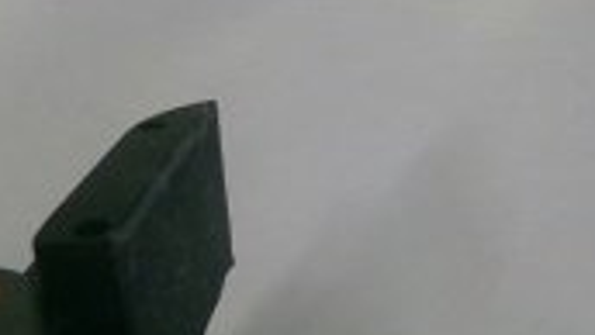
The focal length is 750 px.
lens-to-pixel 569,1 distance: 178 mm
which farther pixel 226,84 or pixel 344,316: Pixel 226,84
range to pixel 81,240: 73 mm
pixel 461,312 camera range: 135 mm
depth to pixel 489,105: 160 mm
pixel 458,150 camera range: 154 mm
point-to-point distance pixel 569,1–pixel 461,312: 88 mm
